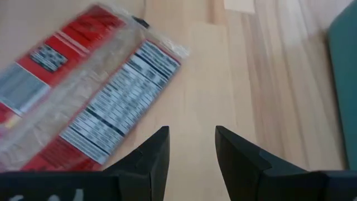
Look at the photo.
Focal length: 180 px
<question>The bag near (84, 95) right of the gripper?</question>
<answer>no</answer>
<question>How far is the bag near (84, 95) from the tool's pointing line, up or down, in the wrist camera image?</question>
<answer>It's 0.008 metres up.</answer>
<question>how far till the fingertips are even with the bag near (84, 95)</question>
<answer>The bag near (84, 95): 0.045 metres.</answer>
